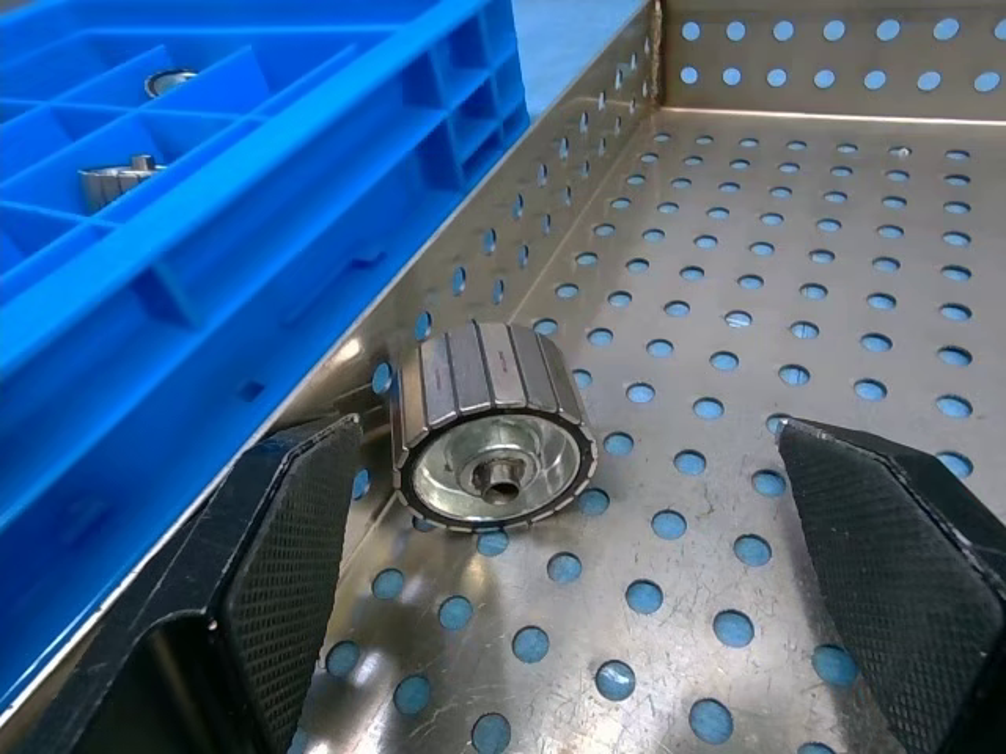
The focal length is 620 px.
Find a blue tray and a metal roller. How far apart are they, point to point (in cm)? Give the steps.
Blue tray: pixel (168, 313), depth ~ 11.0 cm
Metal roller: pixel (491, 435), depth ~ 10.2 cm
Difference across the image ~ 6.2 cm
Depth difference = 11.0 - 10.2 = 0.8 cm
Total distance = sqrt(difference across the image**2 + depth difference**2) = sqrt(6.2**2 + 0.8**2) = 6.3 cm
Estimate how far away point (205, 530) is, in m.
0.066
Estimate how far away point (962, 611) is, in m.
0.061
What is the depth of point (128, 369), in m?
0.106
